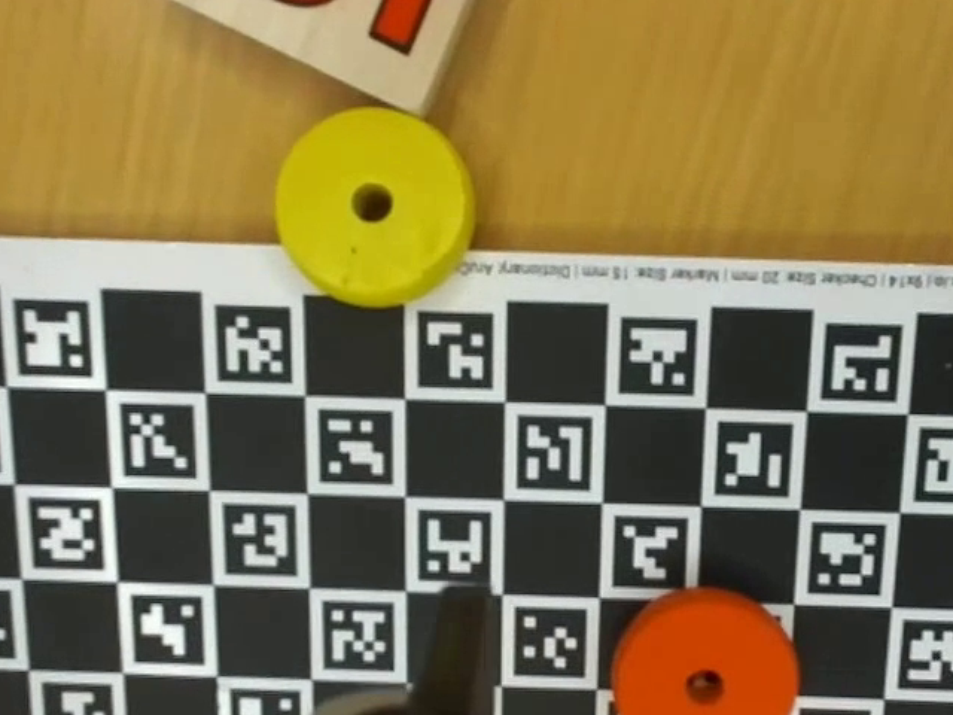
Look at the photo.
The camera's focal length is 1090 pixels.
Prompt: From the camera's viewpoint, should the orange disc be moved left or right to close the sideways gap to the yellow coin seen at (377, 182)?
A: right
B: left
Response: B

Prompt: Reading the photo row by row from the top, which of the yellow coin seen at (377, 182) or the orange disc would you reach first?
A: the orange disc
B: the yellow coin
Response: B

Prompt: Sweeping your eyes left to right across the picture, which one do you see second, the yellow coin seen at (377, 182) or the orange disc?
A: the orange disc
B: the yellow coin
Response: A

Prompt: If arms enter from the left and right edges of the photo and the nearer arm always does the grasp, should the left arm take the checkered board seen at (73, 492)?
A: no
B: yes
Response: B

